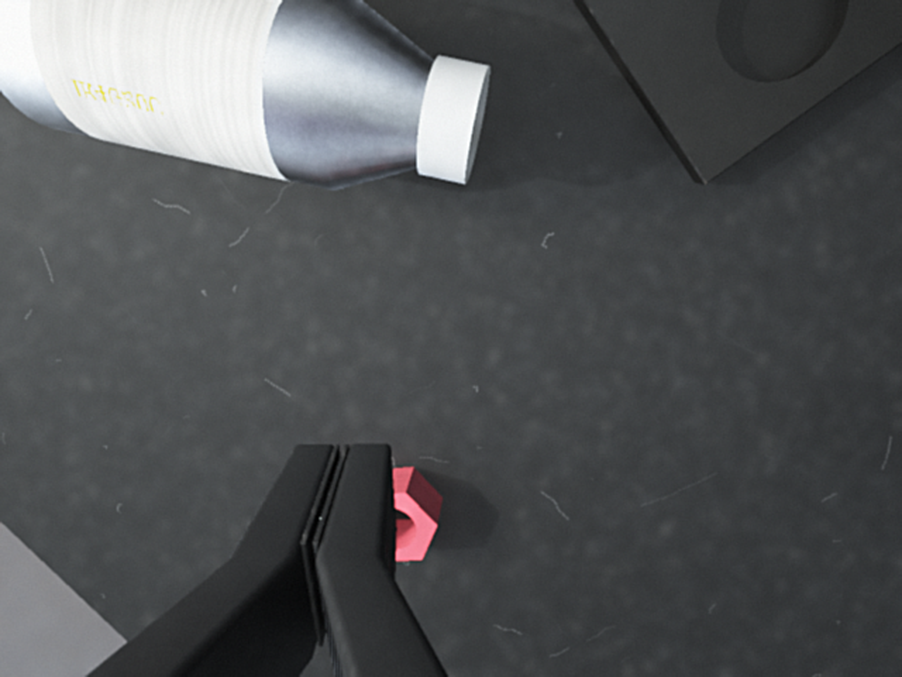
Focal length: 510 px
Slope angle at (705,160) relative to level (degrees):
0
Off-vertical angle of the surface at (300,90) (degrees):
88
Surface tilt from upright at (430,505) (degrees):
1
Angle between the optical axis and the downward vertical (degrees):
22
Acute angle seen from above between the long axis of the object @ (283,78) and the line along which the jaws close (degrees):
12
